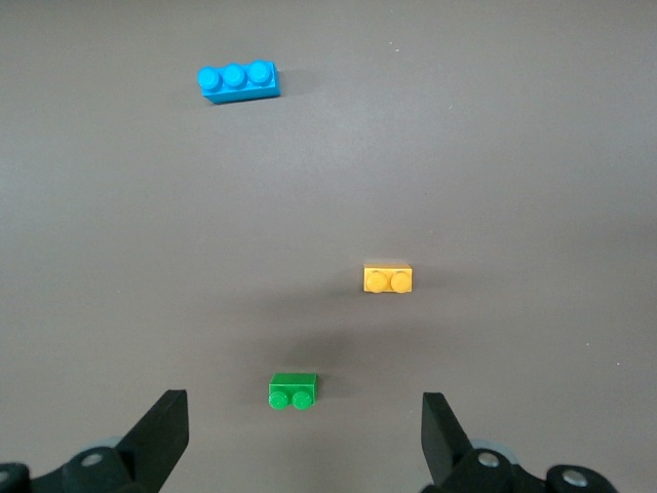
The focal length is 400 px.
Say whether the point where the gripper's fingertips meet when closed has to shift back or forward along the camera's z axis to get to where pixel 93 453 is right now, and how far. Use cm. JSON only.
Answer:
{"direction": "back", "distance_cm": 5.5}

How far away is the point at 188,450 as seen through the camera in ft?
1.99

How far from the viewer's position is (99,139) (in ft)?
1.78

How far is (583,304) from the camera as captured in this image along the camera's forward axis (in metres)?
0.55

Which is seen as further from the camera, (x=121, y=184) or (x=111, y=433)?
(x=111, y=433)

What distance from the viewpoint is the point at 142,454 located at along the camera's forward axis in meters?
0.12

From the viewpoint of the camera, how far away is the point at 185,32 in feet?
1.71

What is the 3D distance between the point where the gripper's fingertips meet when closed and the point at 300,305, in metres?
0.41

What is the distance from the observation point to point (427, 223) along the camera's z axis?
1.788 feet

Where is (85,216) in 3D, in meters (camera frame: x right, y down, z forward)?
(-0.349, -0.049, 0.560)

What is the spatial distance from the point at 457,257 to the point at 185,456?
1.666 ft

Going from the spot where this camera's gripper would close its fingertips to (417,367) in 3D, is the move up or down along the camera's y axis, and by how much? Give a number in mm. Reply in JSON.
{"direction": "down", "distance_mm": 106}

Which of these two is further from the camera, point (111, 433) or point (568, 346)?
point (111, 433)

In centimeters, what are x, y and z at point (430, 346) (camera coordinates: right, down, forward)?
(14.2, 13.7, 57.0)

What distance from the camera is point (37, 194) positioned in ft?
1.83

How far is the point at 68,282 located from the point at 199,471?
0.35m

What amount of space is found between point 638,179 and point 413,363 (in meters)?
0.39

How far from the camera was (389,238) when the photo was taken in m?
0.55

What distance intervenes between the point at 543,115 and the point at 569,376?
0.37 m

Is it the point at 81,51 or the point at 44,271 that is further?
the point at 44,271

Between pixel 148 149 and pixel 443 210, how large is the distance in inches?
16.27

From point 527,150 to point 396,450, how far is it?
1.535 ft

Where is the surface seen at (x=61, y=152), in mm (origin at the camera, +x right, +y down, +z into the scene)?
(-376, -137, 548)

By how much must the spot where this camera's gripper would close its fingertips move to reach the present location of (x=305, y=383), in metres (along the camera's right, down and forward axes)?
(-0.026, 0.121, 0.386)

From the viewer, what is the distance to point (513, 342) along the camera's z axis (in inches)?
22.22
